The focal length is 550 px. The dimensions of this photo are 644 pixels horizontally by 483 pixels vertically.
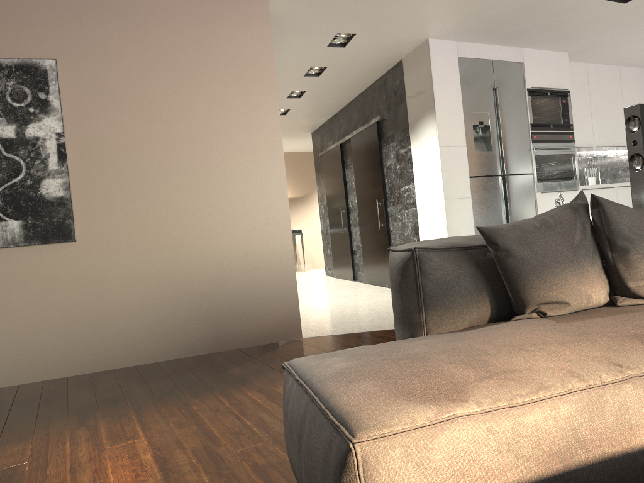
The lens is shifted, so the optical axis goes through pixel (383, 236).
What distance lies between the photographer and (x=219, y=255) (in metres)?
3.87

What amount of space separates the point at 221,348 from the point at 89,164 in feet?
4.90

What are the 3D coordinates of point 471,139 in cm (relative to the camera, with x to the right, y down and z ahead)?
(88, -96, 549)

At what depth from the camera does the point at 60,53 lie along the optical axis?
11.7ft

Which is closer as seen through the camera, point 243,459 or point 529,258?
point 529,258

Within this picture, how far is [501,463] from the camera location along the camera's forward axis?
3.54 ft

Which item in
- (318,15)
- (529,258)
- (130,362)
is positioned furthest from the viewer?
(318,15)

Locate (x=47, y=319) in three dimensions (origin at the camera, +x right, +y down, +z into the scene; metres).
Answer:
(-2.12, 0.53, 3.50)

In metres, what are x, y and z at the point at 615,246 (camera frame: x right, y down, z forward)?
(0.77, 0.04, 1.84)

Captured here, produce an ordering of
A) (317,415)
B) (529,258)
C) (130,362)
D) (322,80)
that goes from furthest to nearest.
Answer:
(322,80)
(130,362)
(529,258)
(317,415)

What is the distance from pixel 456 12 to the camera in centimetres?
467

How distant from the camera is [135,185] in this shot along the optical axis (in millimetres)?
3693

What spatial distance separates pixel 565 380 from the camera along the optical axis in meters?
1.19

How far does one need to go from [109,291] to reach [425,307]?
8.59 ft

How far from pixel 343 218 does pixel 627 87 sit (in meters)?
4.23

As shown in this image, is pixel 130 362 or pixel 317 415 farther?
pixel 130 362

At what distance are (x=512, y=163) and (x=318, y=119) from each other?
3.81 meters

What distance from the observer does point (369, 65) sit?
5.97m

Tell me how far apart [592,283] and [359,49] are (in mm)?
4199

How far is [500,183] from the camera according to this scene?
18.5 feet

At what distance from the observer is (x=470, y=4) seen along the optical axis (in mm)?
4540

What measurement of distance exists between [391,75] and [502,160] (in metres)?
1.57

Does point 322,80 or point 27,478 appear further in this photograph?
point 322,80
